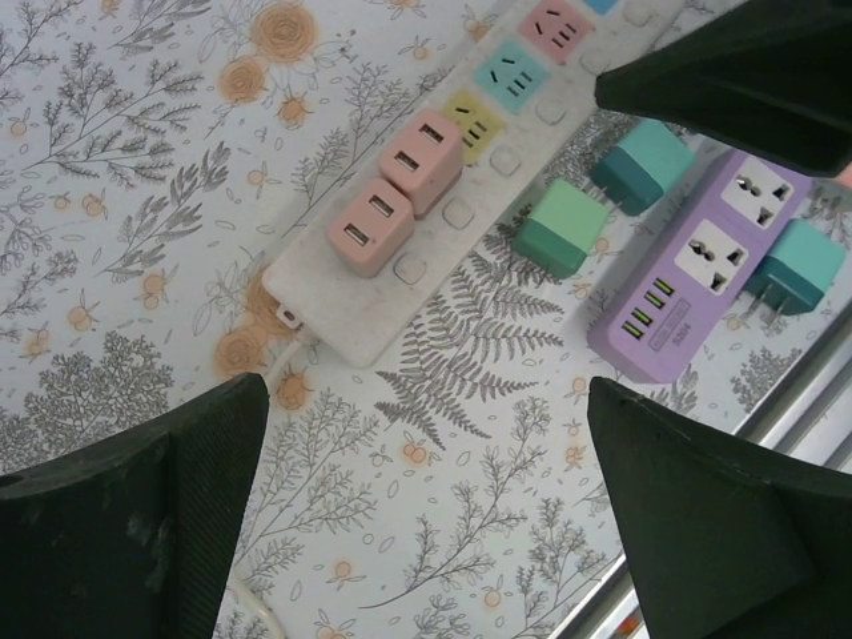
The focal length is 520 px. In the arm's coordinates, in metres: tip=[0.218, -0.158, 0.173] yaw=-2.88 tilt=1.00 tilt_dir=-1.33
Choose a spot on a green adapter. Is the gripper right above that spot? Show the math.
Green adapter: at (559, 226)
Where the gripper would land: (418, 386)
Offset right in the picture ≈ 0.080 m
Offset up in the picture ≈ 0.091 m
Picture right, in the arm's axes = (cos(yaw), sin(yaw)) = (cos(-2.88), sin(-2.88)) = (-0.966, -0.259)
Picture up, in the arm's axes = (-sin(yaw), cos(yaw)) = (0.259, -0.966)
Move = offset right · picture right + offset up · picture up = 0.080 · (-0.966, -0.259) + 0.091 · (0.259, -0.966) = (-0.054, -0.109) m
Target = tip + move = (0.218, -0.158) + (-0.054, -0.109) = (0.164, -0.267) m
Length of the move = √((-0.054)² + (-0.109)²) = 0.122 m
Lined up (within 0.02 m)? 0.122 ≥ 0.02, so no
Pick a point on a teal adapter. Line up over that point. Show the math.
Teal adapter: at (642, 163)
Where the gripper would land: (418, 386)
Offset right in the picture ≈ 0.131 m
Offset up in the picture ≈ 0.131 m
Picture right, in the arm's axes = (cos(yaw), sin(yaw)) = (cos(-2.88), sin(-2.88)) = (-0.966, -0.259)
Picture up, in the arm's axes = (-sin(yaw), cos(yaw)) = (0.259, -0.966)
Move = offset right · picture right + offset up · picture up = 0.131 · (-0.966, -0.259) + 0.131 · (0.259, -0.966) = (-0.093, -0.160) m
Target = tip + move = (0.218, -0.158) + (-0.093, -0.160) = (0.125, -0.318) m
Length of the move = √((-0.093)² + (-0.160)²) = 0.185 m
Already lined up (within 0.02 m)? 0.185 ≥ 0.02, so no
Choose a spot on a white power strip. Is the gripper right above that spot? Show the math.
White power strip: at (401, 285)
Where the gripper would land: (418, 386)
Offset right in the picture ≈ -0.010 m
Offset up in the picture ≈ 0.055 m
Picture right, in the arm's axes = (cos(yaw), sin(yaw)) = (cos(-2.88), sin(-2.88)) = (-0.966, -0.259)
Picture up, in the arm's axes = (-sin(yaw), cos(yaw)) = (0.259, -0.966)
Move = offset right · picture right + offset up · picture up = -0.010 · (-0.966, -0.259) + 0.055 · (0.259, -0.966) = (0.024, -0.051) m
Target = tip + move = (0.218, -0.158) + (0.024, -0.051) = (0.242, -0.209) m
Length of the move = √(0.024² + (-0.051)²) = 0.056 m
Lined up (within 0.02 m)? 0.056 ≥ 0.02, so no
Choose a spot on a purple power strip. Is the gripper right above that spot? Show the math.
Purple power strip: at (692, 280)
Where the gripper would land: (418, 386)
Offset right in the picture ≈ 0.157 m
Offset up in the picture ≈ 0.060 m
Picture right, in the arm's axes = (cos(yaw), sin(yaw)) = (cos(-2.88), sin(-2.88)) = (-0.966, -0.259)
Picture up, in the arm's axes = (-sin(yaw), cos(yaw)) = (0.259, -0.966)
Move = offset right · picture right + offset up · picture up = 0.157 · (-0.966, -0.259) + 0.060 · (0.259, -0.966) = (-0.136, -0.099) m
Target = tip + move = (0.218, -0.158) + (-0.136, -0.099) = (0.082, -0.257) m
Length of the move = √((-0.136)² + (-0.099)²) = 0.168 m
Lined up (within 0.02 m)? 0.168 ≥ 0.02, so no
